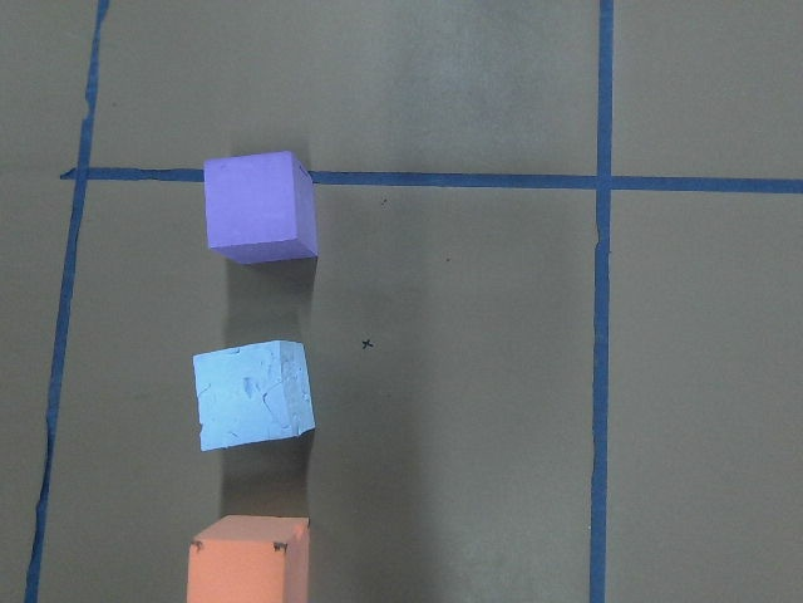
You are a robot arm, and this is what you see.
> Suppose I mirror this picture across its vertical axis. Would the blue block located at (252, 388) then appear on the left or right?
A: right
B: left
A
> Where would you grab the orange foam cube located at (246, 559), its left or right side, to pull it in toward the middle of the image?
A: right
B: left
A
